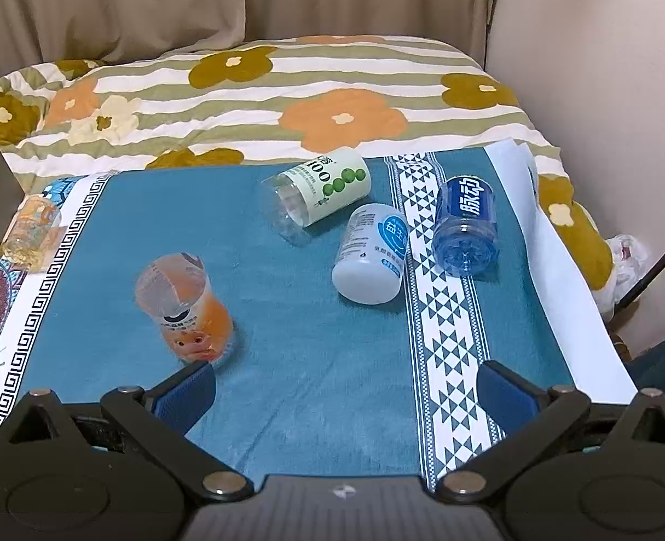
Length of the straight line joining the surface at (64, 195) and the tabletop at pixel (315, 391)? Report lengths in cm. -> 46.6 cm
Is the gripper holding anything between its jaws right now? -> No, the jaws are empty.
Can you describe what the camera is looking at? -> Several plastic cups or bottles with printed labels are spread over a blue cloth with white patterned bands. Behind it is a bed cover with stripes and large flowers, with a beige curtain at the back. The dark jaws of a gripper show along the bottom.
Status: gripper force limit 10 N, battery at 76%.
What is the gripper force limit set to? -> The gripper force limit is set to 10 N.
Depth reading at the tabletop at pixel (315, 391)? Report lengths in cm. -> 32.4 cm
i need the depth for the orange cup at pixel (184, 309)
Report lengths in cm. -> 27.3 cm
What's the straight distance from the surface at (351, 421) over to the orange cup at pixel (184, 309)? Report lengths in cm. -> 15.4 cm
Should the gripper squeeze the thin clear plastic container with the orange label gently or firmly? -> Gently
